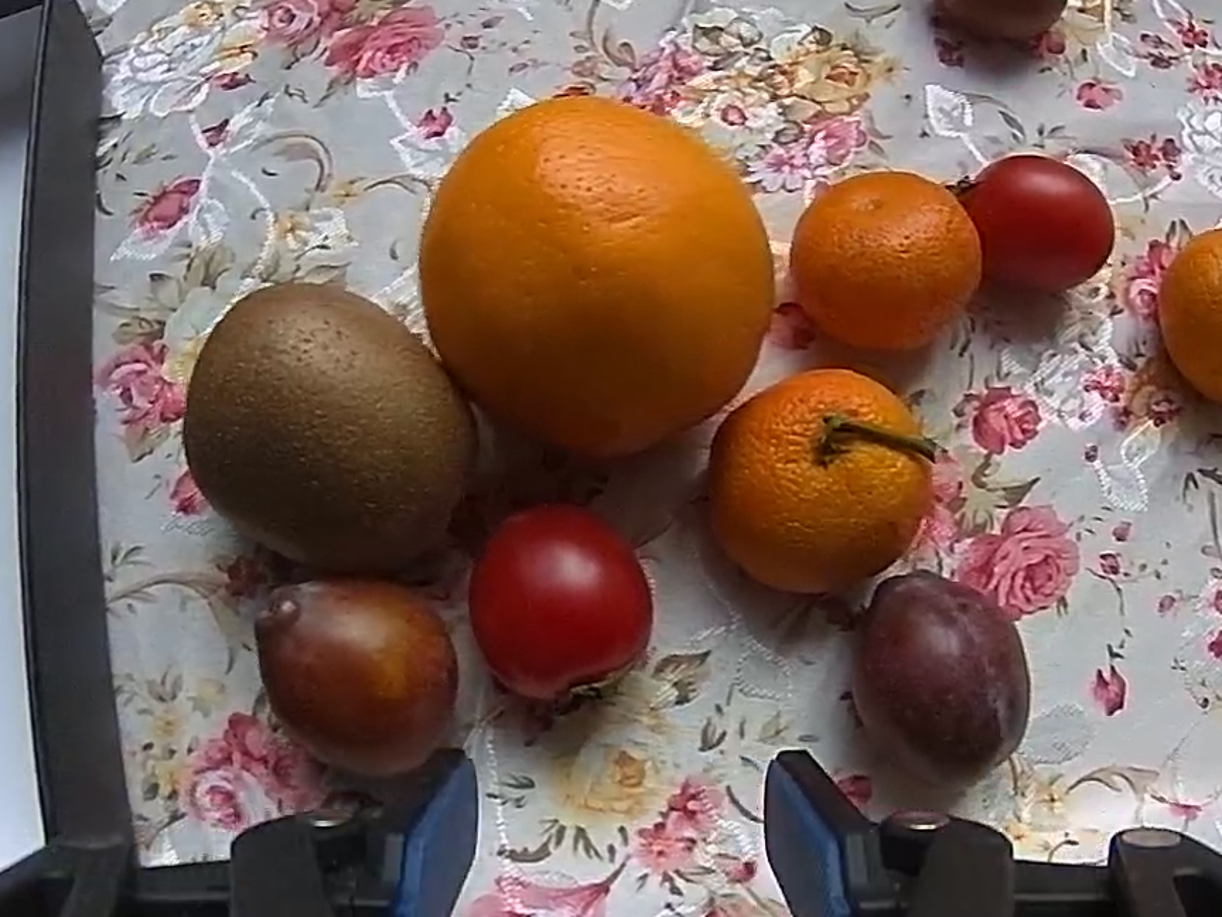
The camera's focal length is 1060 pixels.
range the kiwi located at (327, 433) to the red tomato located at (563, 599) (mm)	50
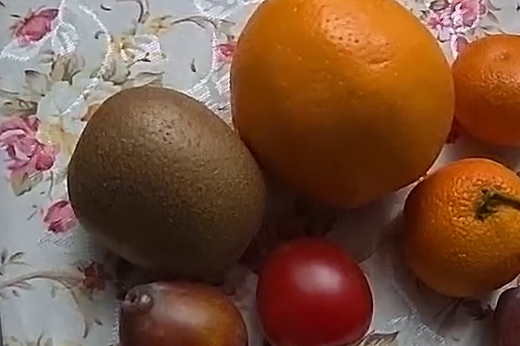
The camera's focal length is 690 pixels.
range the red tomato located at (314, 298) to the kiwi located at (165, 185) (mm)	52
